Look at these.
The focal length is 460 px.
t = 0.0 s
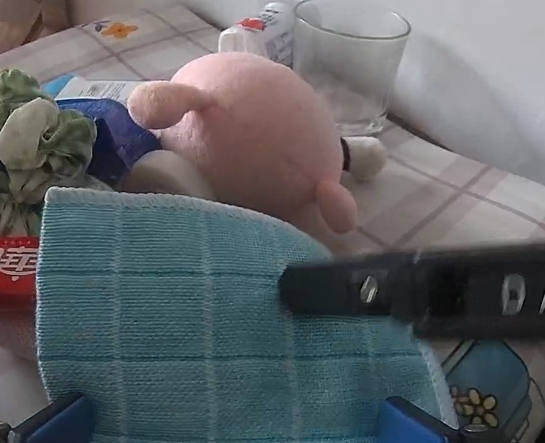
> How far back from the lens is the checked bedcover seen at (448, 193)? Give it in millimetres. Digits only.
253
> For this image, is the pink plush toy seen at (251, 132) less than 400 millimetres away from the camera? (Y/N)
Y
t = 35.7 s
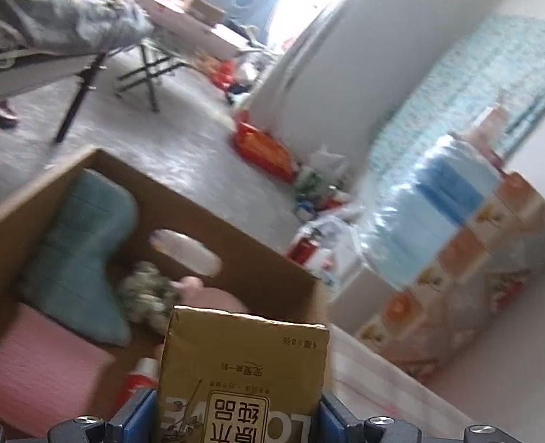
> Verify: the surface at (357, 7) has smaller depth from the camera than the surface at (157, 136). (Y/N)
N
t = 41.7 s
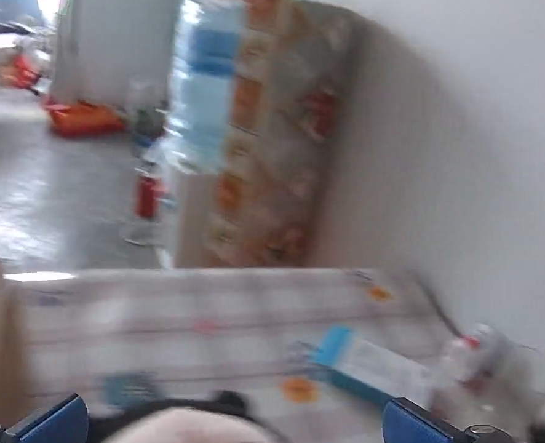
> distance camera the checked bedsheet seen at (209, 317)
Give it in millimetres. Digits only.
500
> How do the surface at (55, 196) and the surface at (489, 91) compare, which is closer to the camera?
surface at (489, 91)
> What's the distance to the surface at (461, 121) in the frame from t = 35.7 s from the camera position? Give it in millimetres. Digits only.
1697
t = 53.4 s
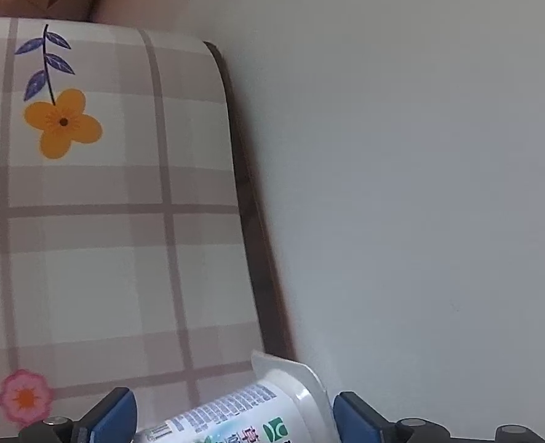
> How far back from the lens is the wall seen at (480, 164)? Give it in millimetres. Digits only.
143
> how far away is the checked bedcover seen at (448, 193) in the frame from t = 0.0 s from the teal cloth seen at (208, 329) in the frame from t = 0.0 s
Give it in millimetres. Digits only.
178
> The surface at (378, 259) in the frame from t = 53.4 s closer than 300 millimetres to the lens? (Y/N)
Y
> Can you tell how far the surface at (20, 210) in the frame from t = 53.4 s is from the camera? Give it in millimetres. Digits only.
151
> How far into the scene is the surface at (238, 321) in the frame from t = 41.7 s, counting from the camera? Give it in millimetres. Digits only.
506
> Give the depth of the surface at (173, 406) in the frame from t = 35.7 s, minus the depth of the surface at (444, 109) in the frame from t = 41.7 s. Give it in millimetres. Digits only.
-516
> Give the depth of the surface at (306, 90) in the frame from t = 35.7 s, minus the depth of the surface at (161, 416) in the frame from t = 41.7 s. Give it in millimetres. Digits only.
2280
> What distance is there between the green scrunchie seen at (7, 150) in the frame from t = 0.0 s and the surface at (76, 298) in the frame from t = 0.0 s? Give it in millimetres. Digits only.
64
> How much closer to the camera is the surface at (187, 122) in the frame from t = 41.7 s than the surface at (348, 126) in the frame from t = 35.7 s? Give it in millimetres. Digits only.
1511
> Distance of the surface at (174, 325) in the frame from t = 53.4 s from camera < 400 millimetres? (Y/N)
Y
